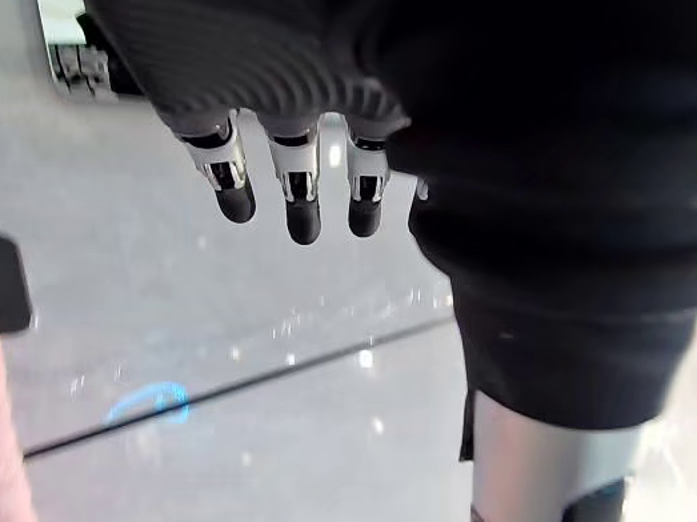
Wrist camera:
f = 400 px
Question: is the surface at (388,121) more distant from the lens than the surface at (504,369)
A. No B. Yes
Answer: B.

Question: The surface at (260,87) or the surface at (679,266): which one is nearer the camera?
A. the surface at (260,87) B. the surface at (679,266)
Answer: B.

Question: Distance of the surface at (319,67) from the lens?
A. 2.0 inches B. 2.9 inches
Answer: B.

